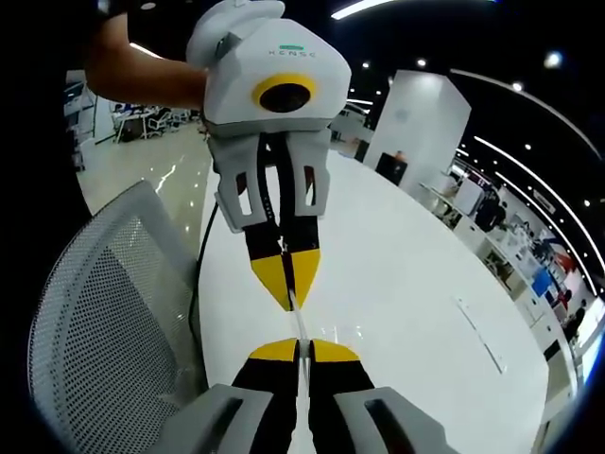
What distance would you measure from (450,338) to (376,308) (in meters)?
0.203

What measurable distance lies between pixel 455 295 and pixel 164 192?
2.703 meters

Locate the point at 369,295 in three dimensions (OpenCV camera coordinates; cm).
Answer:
(12.6, 10.0, 35.9)

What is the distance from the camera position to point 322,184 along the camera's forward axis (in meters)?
0.134

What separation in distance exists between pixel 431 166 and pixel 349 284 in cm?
280.8

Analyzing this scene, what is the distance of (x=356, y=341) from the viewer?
0.890 feet

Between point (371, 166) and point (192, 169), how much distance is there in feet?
8.935

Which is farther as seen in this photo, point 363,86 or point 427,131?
point 363,86

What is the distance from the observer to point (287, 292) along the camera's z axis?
0.484 ft

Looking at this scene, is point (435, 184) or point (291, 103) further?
point (435, 184)

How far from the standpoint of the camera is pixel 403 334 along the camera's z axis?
0.300m

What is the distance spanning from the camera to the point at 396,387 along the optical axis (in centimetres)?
21.5

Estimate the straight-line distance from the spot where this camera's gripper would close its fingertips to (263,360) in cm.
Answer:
5.9

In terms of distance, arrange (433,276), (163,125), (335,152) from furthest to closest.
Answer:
1. (163,125)
2. (335,152)
3. (433,276)

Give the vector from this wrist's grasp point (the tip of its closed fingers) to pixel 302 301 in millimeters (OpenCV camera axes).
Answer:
(-11, -10, 25)

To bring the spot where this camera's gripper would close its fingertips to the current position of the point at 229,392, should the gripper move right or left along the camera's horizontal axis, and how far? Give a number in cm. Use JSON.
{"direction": "left", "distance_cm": 3.7}

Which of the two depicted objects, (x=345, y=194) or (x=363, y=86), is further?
(x=363, y=86)

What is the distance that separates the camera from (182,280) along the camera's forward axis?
0.272 meters

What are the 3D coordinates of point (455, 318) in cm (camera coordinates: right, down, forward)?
(37.5, 18.5, 36.4)

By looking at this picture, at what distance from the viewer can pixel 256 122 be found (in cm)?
8.9

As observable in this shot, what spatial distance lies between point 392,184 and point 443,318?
46.96 inches

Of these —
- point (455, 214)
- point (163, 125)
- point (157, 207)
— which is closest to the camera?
point (157, 207)

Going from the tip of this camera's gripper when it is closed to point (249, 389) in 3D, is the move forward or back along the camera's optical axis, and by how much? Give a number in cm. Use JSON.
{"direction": "back", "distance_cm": 6.9}

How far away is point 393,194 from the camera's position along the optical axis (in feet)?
3.566

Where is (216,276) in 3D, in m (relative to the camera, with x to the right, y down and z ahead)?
(-0.139, 0.053, 0.295)

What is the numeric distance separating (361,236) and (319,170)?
0.430m

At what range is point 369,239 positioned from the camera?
1.753 ft
